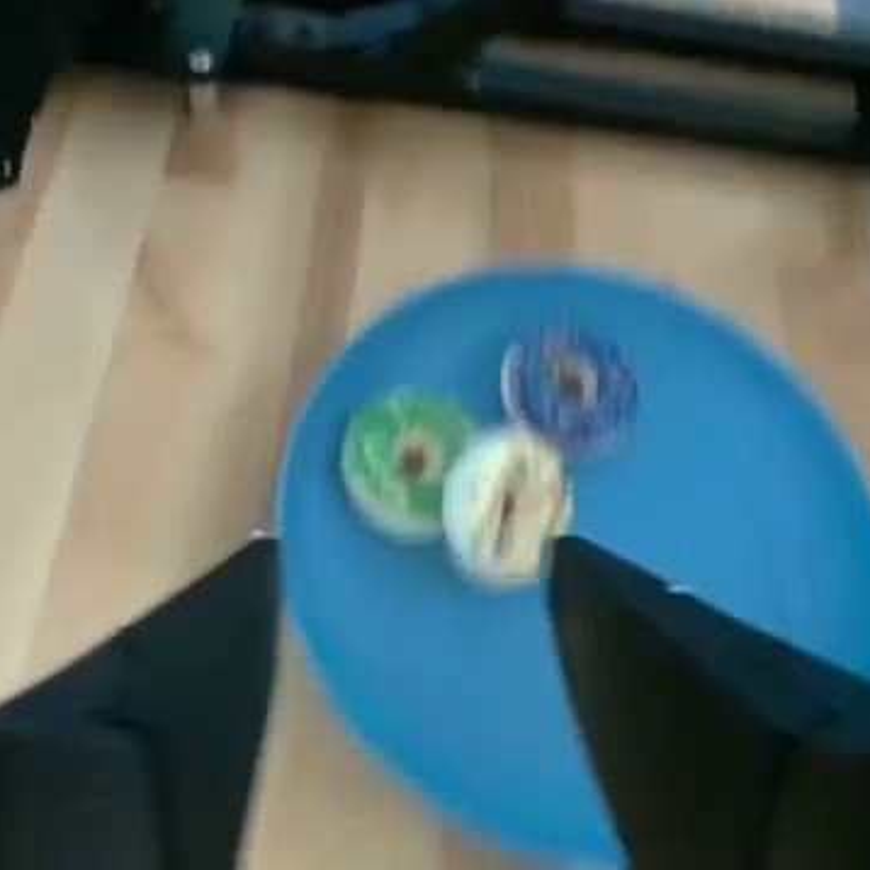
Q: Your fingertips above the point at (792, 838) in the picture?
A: Yes.
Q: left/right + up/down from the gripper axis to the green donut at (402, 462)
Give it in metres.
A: You'd move 0.006 metres right and 0.039 metres down.
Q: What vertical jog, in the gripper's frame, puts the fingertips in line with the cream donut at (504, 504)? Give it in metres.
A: It's 0.047 metres down.
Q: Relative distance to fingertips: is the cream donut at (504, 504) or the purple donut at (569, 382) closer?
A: The cream donut sits closer.
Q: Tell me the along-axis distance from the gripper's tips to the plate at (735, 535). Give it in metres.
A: Looks like 0.146 metres.
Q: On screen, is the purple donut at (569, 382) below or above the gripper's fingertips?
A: The purple donut at (569, 382) appears above the gripper's fingertips in the photo.
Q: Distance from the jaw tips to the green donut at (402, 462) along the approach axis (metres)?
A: It's 0.141 metres.
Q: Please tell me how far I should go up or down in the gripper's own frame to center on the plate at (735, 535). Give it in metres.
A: Shift 0.068 metres down.
